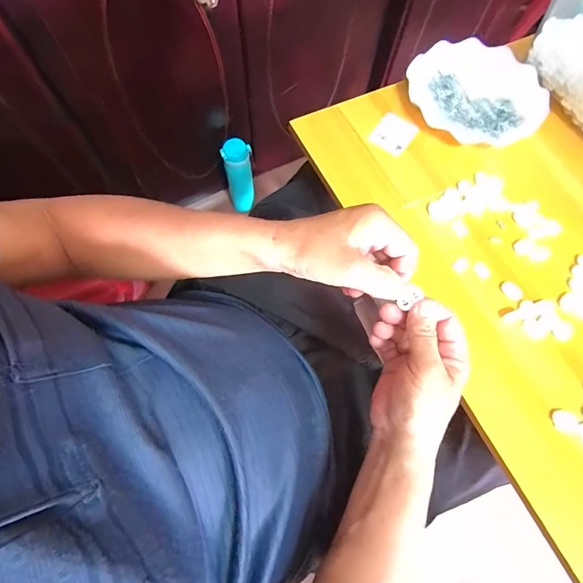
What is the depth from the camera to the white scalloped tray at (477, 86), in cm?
50.1
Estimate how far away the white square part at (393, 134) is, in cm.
48.6
